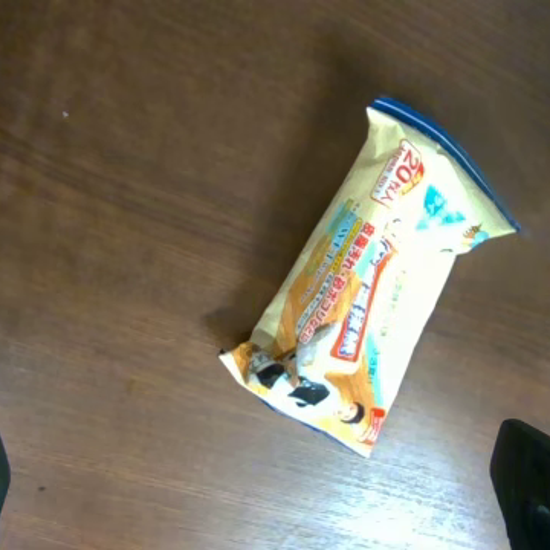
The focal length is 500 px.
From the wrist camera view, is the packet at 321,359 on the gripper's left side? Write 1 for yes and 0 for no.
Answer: 0
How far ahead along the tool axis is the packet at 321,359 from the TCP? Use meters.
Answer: 0.173 meters
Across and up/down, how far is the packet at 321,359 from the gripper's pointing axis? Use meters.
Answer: right by 0.040 meters and down by 0.103 meters
